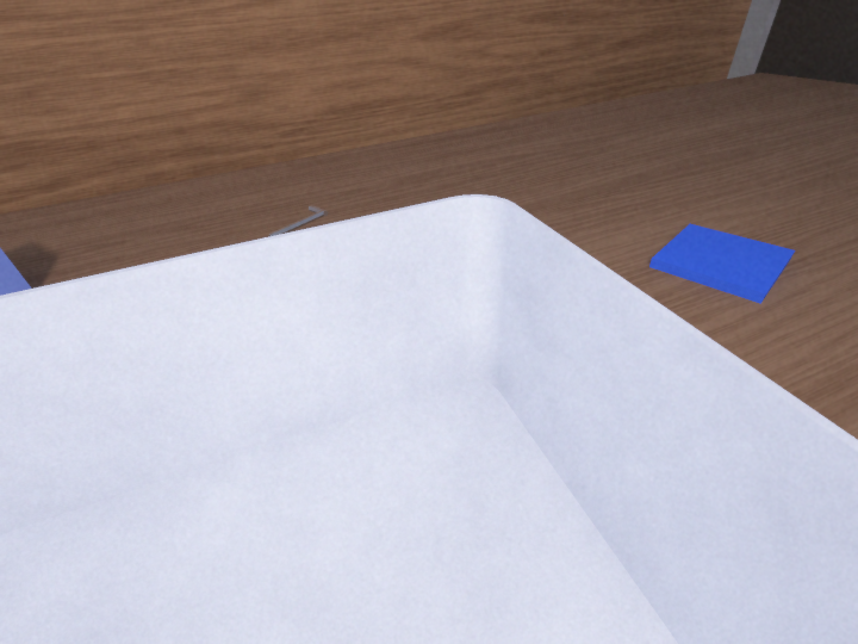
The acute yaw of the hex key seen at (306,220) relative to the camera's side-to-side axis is 49°.
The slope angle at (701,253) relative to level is 0°.
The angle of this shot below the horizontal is 38°.
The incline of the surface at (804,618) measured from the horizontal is 90°.
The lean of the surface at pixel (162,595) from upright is 90°.
